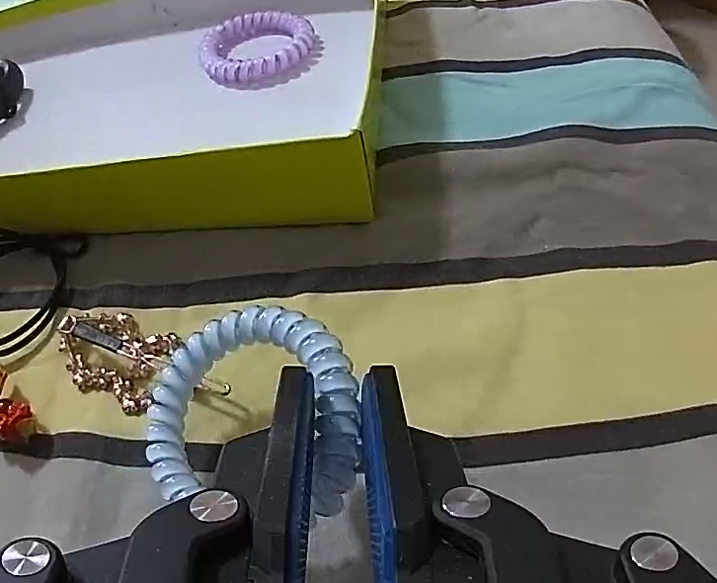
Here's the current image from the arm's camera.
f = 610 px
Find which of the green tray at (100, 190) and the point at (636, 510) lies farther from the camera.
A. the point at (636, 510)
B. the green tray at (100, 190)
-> B
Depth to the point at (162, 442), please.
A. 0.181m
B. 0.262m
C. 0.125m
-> C
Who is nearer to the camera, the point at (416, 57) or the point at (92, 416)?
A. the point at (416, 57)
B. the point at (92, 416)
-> B
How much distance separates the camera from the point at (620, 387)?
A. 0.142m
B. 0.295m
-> A
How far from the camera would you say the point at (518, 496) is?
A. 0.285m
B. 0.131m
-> B
